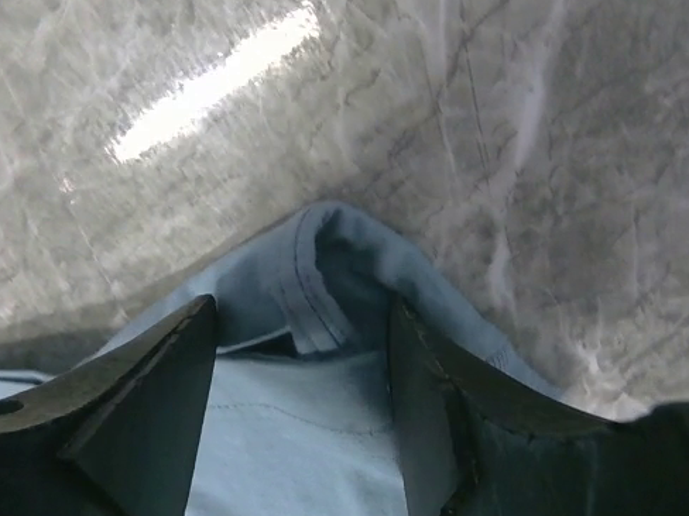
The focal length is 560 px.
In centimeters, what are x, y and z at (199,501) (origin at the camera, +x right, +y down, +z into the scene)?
(-5.1, 8.5, 19.3)

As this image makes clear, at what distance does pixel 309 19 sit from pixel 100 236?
3.65 inches

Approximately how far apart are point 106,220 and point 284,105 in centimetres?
6.9

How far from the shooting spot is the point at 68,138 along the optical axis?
0.15 m

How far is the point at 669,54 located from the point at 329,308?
9.0 centimetres

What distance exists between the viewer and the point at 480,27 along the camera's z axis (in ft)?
0.37

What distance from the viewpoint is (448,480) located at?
78 mm

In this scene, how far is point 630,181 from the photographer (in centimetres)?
12.2

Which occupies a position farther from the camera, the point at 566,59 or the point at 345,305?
the point at 345,305

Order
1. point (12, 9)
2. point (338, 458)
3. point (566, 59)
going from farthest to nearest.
point (338, 458) → point (12, 9) → point (566, 59)

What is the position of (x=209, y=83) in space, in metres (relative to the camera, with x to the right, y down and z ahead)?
(-0.033, -0.043, 0.133)

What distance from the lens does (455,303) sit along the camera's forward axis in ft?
0.47

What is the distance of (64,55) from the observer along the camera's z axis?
138 mm

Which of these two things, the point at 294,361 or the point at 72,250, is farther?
the point at 72,250

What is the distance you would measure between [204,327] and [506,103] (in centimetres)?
8.6

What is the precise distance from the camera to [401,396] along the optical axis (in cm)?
12.1

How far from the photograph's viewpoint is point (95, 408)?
7.6 cm

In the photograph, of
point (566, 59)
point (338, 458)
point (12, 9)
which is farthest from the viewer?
point (338, 458)

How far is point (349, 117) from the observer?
0.424ft

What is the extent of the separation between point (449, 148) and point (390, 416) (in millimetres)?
72

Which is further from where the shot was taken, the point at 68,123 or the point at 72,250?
the point at 72,250

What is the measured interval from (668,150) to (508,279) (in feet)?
0.15

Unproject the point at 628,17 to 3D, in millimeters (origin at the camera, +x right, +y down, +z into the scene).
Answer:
(55, -46, 107)
